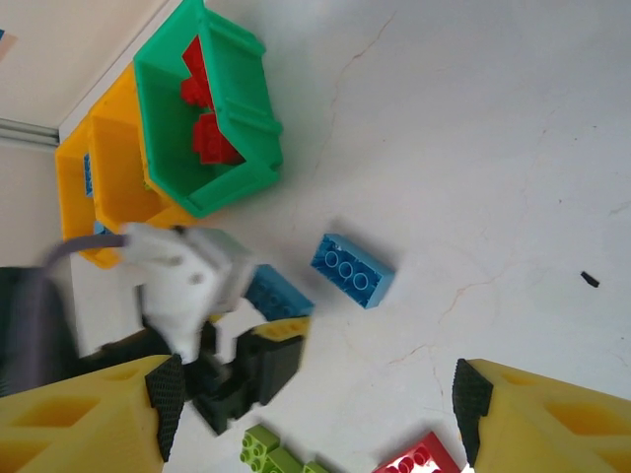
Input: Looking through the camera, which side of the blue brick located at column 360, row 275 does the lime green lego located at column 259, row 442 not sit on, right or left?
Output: right
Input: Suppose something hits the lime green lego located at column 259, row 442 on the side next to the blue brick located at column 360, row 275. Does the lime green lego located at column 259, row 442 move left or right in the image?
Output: left
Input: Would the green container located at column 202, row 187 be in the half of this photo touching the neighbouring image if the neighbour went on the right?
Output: no
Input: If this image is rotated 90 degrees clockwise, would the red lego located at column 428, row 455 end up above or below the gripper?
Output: below
